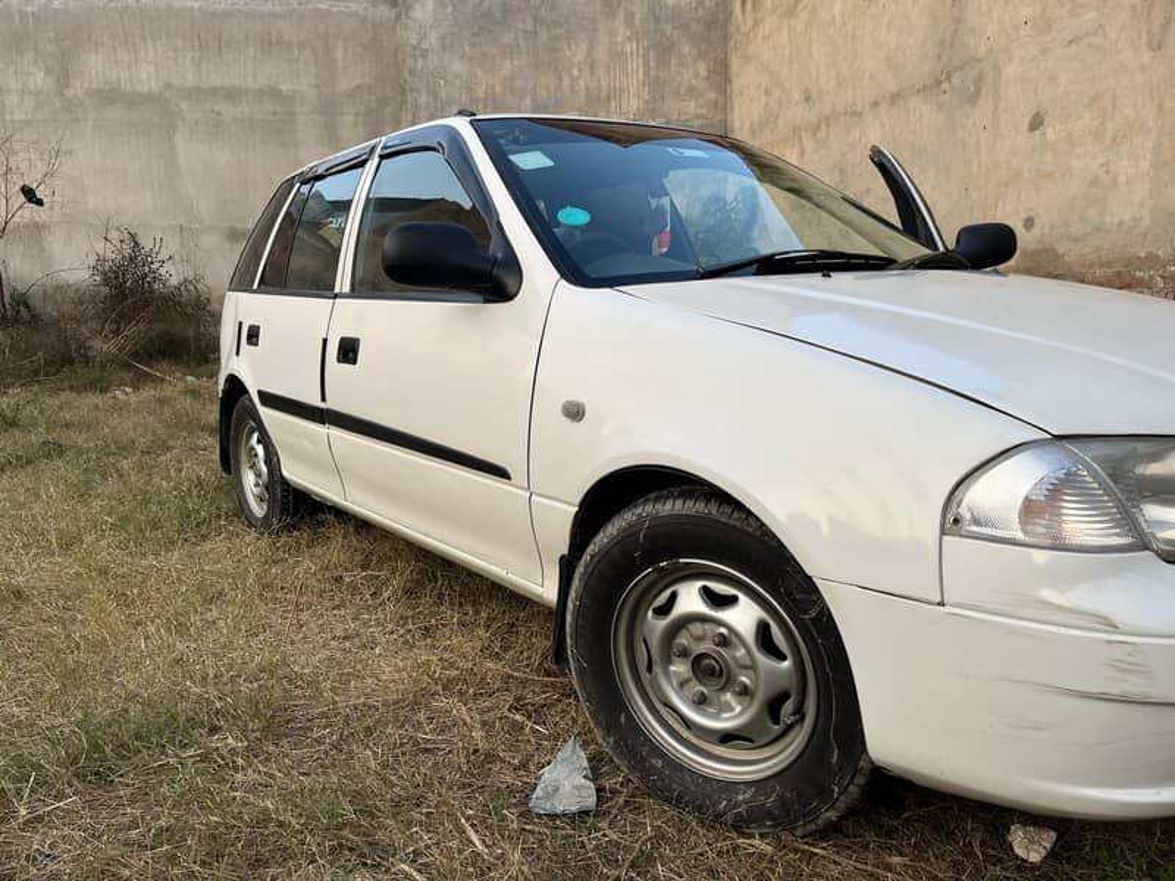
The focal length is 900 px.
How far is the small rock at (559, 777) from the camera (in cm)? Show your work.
Edges: (571, 737), (571, 814)
True size ≈ 17.6 cm
Size in pixels = 814 − 737 = 77 px
Distance from the camera = focal length × true size ÷ size in pixels = 900 × 17.6 ÷ 77 = 205.7 cm
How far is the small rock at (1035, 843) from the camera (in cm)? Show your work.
Edges: (1006, 837), (1057, 837)
True size ≈ 10.2 cm
Size in pixels = 1057 − 1006 = 51 px
Distance from the camera = focal length × true size ÷ size in pixels = 900 × 10.2 ÷ 51 = 180.0 cm
